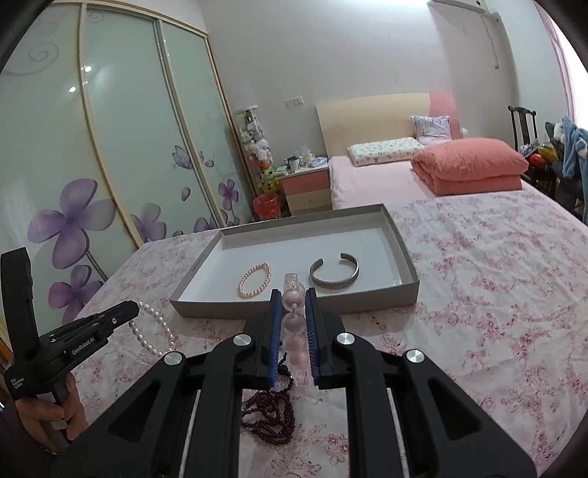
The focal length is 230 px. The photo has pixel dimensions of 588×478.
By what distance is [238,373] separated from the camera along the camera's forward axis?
0.201ft

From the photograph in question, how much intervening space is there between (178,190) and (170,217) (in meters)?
0.206

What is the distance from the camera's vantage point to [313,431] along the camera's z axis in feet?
0.448

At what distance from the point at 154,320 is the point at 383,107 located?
230.9 centimetres

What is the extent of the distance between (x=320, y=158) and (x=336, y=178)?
592 mm

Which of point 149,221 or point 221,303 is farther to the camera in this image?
point 149,221

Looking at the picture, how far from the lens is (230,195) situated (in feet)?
6.455

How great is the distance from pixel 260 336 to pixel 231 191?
2049 millimetres

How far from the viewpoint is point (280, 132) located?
2.135 metres

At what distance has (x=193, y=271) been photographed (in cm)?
35.1

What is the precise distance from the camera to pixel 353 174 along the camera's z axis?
1584 millimetres

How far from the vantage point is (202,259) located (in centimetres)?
38.2

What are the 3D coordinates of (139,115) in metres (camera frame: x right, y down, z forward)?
(-0.918, -0.730, 0.965)

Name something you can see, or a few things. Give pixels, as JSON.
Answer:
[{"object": "pearls", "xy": [162, 321]}, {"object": "pink bead bracelet", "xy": [294, 324]}]

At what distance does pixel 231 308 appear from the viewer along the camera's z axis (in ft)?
0.854

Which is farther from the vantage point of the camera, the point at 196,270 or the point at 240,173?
the point at 240,173

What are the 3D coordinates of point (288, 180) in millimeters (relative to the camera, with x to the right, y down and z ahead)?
(-46, -535, 2038)

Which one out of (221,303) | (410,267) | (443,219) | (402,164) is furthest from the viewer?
(402,164)
